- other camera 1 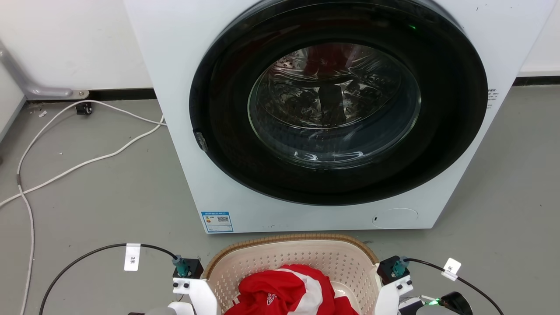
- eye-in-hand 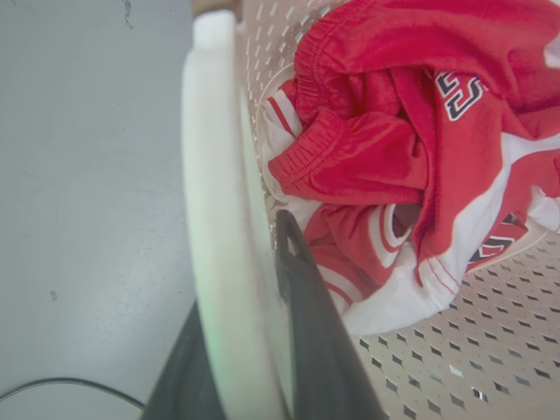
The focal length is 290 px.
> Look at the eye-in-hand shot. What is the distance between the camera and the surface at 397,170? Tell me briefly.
Maybe 14.9cm.
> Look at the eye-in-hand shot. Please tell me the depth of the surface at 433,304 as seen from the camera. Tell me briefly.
Somewhere near 17.4cm.
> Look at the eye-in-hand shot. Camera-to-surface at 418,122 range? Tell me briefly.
Roughly 14.5cm from the viewpoint.
